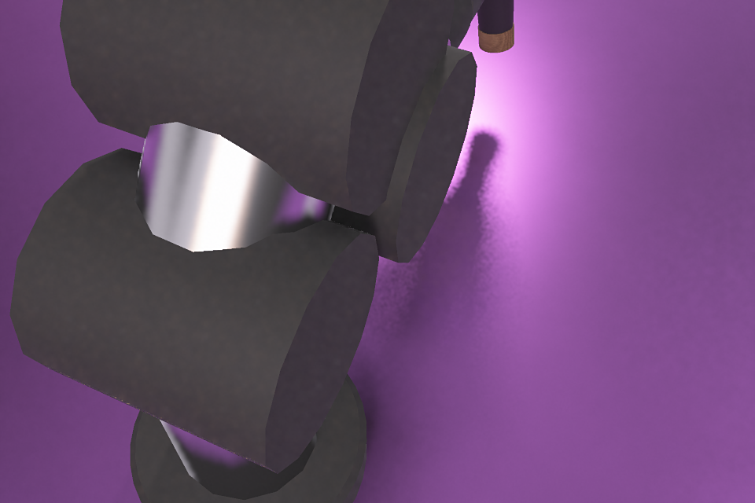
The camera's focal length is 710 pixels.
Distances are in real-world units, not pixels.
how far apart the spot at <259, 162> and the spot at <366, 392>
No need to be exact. About 25 cm.
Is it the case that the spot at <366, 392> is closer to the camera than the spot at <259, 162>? Nope.
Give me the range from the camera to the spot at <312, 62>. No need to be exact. About 22 cm.
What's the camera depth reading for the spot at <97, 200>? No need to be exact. About 27 cm.
